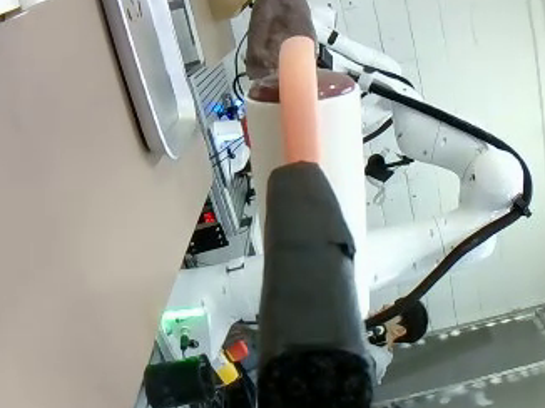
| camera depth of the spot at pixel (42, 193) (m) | 0.465 |
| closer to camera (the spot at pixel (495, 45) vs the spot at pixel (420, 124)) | spot at pixel (420, 124) |
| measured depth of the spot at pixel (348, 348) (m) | 0.094 |
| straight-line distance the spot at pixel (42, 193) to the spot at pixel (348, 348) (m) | 0.422 |
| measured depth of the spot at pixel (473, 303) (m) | 4.407 |
